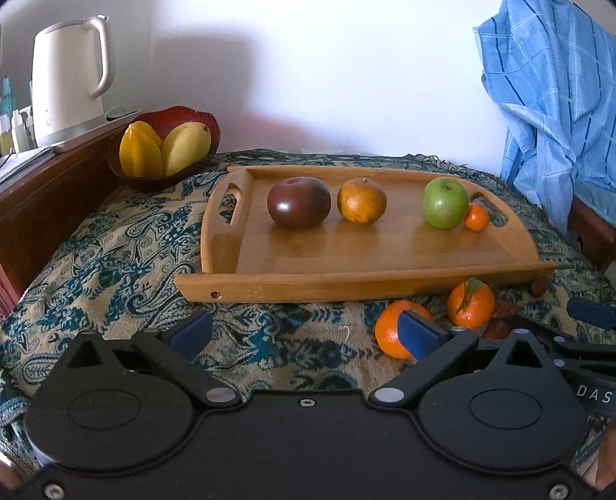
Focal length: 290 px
farther of the spot at (429,400) and the green apple at (445,202): the green apple at (445,202)
depth to the wooden tray at (347,250): 11 inches
range to the dark purple fruit at (298,202): 11 inches
depth at the small tangerine at (476,217): 12 inches
depth to the spot at (464,130): 26 inches
